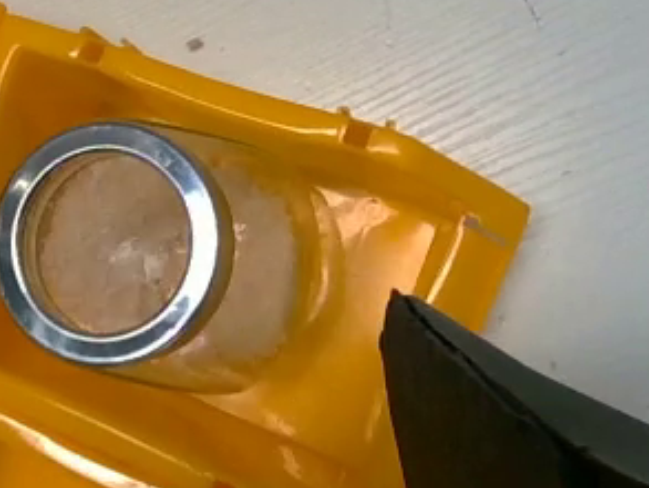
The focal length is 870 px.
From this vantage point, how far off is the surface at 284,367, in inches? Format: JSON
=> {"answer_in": 13.0}
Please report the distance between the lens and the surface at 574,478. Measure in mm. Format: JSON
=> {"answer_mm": 83}
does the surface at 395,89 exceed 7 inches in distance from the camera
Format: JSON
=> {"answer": true}
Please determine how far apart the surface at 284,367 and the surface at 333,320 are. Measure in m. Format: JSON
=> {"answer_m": 0.025}
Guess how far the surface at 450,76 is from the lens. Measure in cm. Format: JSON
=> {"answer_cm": 33.2}
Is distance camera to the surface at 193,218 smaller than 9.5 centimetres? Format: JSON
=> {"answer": false}
